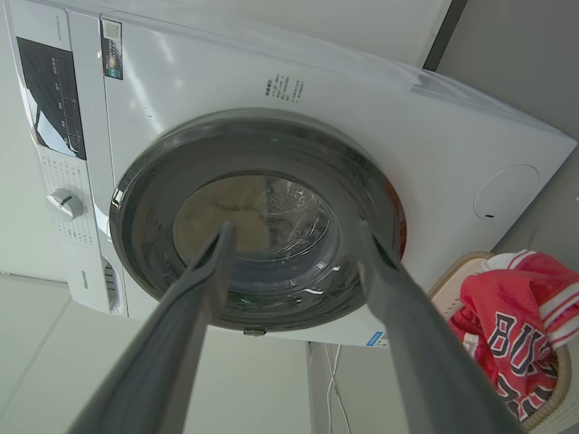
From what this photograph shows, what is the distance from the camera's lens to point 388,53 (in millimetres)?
911

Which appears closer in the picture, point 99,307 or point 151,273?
point 151,273

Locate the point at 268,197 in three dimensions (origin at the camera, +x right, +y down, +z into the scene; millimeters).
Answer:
(-39, -36, 540)

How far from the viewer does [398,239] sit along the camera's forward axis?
474 millimetres

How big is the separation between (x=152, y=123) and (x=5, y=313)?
1.48 meters

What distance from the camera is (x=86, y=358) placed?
4.033 ft

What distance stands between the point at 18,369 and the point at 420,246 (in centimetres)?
154.5

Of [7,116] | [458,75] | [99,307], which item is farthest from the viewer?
[7,116]

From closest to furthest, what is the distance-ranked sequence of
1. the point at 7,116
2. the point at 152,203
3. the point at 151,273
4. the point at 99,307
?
1. the point at 152,203
2. the point at 151,273
3. the point at 99,307
4. the point at 7,116

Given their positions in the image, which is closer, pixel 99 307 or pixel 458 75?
pixel 99 307

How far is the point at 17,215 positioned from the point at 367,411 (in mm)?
1544

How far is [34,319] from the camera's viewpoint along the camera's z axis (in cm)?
128.4

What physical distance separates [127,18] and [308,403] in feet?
4.82

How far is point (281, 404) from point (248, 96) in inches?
52.05

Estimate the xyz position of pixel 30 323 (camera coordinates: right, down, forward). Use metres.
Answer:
(-1.138, 0.471, 1.269)

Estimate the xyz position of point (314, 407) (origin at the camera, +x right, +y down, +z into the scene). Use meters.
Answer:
(0.110, 0.845, 1.312)

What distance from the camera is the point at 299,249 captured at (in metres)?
0.62

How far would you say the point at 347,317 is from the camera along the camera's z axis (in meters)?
0.69

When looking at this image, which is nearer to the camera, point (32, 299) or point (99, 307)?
point (99, 307)

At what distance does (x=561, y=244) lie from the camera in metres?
0.48

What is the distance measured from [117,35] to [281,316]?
54.9 cm

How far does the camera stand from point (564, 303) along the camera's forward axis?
31.9cm

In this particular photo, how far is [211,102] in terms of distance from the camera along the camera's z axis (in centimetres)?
38.9
